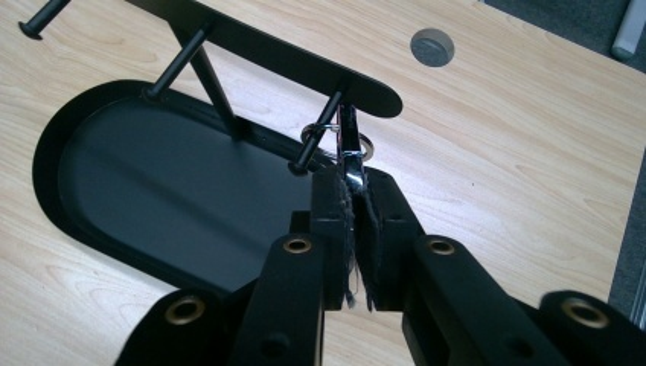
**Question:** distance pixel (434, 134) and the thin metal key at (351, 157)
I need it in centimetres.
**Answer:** 26.6

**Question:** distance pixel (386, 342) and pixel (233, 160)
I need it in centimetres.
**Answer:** 21.6

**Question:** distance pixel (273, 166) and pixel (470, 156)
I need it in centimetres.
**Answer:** 19.6

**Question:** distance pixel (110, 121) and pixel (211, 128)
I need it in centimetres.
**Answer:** 9.9

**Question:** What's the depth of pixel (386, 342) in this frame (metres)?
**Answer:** 0.289

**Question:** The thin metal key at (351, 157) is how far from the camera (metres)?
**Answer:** 0.096

